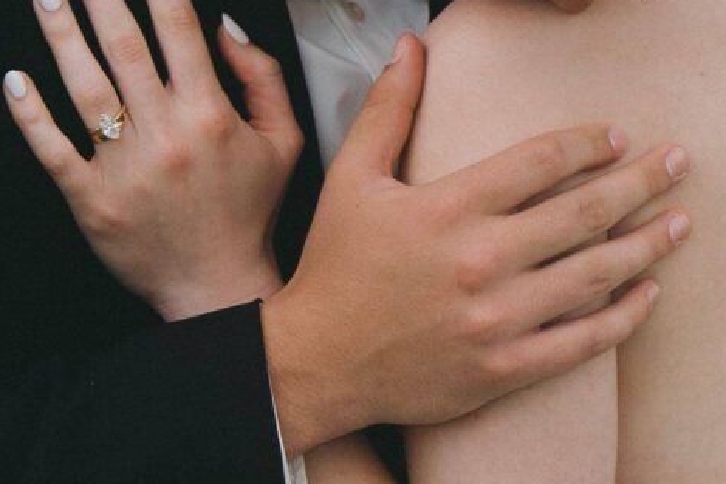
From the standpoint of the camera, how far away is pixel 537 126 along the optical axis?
5.25 feet

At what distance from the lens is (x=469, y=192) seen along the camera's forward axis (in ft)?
5.20

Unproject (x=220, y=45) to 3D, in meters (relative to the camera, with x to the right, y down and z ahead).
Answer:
(-0.15, -0.21, 1.76)

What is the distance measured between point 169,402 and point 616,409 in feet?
1.51

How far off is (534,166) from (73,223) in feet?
1.70

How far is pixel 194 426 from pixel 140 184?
25 cm

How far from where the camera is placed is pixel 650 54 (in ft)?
5.40

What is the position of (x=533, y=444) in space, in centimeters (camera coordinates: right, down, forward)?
(17, 20, 163)

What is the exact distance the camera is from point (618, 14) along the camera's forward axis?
165cm

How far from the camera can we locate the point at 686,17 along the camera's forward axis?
167 centimetres

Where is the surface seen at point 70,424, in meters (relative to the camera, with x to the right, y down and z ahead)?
(-0.30, 0.18, 1.67)

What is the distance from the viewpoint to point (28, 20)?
169 centimetres

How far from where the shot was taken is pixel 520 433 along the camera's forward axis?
5.38 feet

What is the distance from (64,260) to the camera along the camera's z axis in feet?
5.83

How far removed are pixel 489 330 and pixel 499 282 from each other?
0.16 ft

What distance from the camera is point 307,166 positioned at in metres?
1.84

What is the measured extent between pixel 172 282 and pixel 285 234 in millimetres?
165

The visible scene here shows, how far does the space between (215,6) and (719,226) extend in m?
0.59
